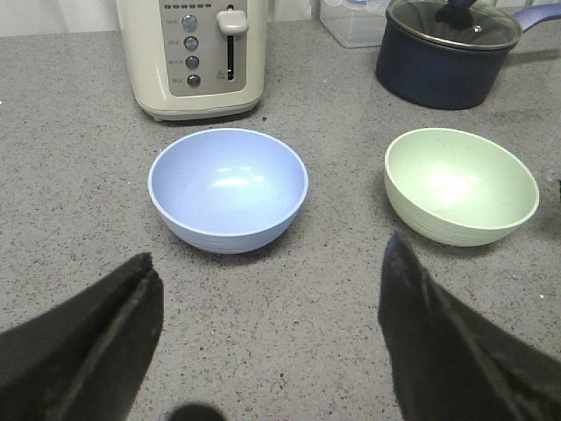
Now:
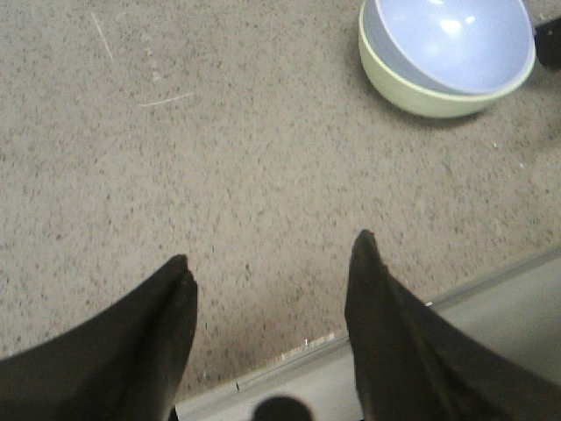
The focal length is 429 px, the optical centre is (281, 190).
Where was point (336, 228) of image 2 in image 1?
[367, 343]
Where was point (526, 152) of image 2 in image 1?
[545, 285]
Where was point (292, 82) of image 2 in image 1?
[326, 210]
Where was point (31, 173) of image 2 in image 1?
[92, 272]
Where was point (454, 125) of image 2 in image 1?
[474, 256]
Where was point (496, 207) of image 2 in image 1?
[522, 334]
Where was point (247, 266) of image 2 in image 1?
[282, 374]
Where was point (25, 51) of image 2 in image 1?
[103, 172]
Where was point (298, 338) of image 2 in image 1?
out of view
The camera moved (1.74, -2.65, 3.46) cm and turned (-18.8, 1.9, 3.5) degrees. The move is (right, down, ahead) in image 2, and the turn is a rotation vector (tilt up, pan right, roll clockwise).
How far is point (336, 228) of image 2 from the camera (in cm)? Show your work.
Match in image 1: (367, 343)
Lens distortion: small
With the camera's turn undone = (367, 343) rotated by (18.8, -1.9, -3.5) degrees = (352, 191)
Shift in y = 191 − 228 = -37 px
Pixels from centre = 191 − 190 = 1 px
Depth = (focal length × move down − pixels from centre × move ahead) ÷ shift = (429 × (-2.65) − 1 × 3.46) ÷ (-37) = (-1136.85 − 3.46) ÷ (-37) = -1140.31 ÷ (-37) = 30.8 cm
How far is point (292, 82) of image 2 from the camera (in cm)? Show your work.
Match in image 1: (326, 210)
Lens distortion: small
With the camera's turn undone = (326, 210) rotated by (18.8, -1.9, -3.5) degrees = (310, 64)
Shift in x = 310 − 292 = 18 px
Pixels from centre = 310 − 281 = 29 px
Depth = (focal length × move right − pixels from centre × move ahead) ÷ shift = (429 × 1.74 − 29 × 3.46) ÷ 18 = (746.46 − 100.34) ÷ 18 = 646.12 ÷ 18 = 35.9 cm
